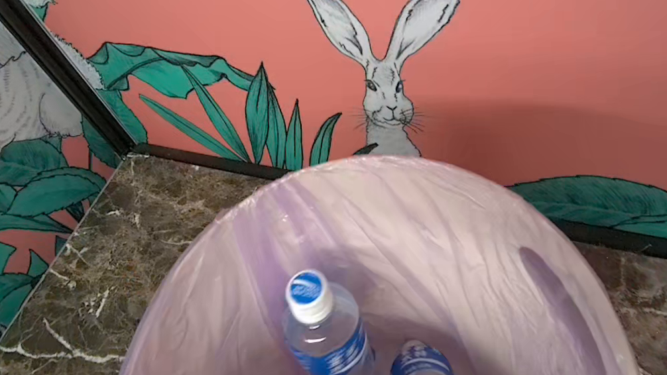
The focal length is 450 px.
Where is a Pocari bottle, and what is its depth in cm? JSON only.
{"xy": [326, 337], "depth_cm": 33.7}
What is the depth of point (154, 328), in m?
0.264
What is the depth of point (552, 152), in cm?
51.4
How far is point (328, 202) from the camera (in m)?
0.321
